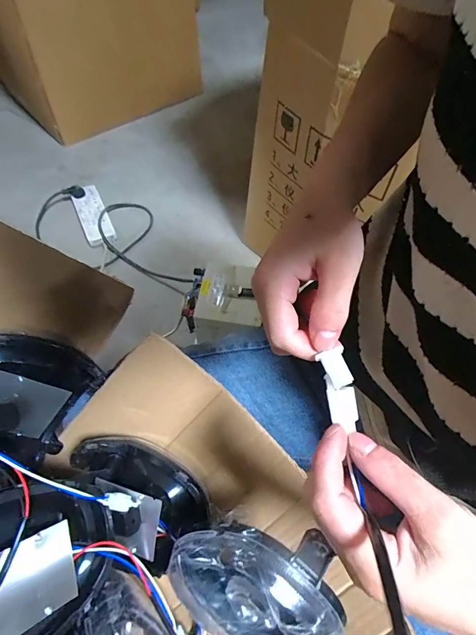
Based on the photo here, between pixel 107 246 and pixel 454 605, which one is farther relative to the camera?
pixel 107 246

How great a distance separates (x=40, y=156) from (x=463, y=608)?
1.467m

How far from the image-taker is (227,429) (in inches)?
14.20

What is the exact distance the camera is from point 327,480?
6.59 inches

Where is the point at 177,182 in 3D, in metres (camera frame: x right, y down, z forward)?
(-0.189, -0.422, 1.119)

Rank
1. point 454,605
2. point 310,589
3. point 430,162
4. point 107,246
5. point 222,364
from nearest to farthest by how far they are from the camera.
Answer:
point 454,605, point 430,162, point 310,589, point 222,364, point 107,246

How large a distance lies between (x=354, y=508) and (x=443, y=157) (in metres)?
0.163

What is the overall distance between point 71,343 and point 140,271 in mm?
540

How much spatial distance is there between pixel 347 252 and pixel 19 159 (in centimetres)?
137.8

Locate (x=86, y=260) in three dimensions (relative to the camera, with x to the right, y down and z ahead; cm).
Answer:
(-39.1, -14.6, 92.3)

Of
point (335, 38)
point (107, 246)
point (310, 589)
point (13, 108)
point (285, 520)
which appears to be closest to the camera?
point (310, 589)

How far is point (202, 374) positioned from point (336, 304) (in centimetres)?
20.1

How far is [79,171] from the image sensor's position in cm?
115.5

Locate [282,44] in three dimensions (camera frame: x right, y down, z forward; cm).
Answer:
(7.4, -45.9, 60.2)

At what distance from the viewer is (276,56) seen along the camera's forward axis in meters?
0.609

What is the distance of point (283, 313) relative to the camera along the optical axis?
19.3 cm

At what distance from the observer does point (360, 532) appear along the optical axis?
156 mm

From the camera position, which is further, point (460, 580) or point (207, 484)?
point (207, 484)

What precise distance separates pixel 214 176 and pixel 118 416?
3.111 ft

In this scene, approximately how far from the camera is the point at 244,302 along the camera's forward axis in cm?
71.3

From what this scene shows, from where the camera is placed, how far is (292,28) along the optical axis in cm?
59.4

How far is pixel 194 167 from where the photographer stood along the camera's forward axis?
115.2 cm

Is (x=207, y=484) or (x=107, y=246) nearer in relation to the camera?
(x=207, y=484)
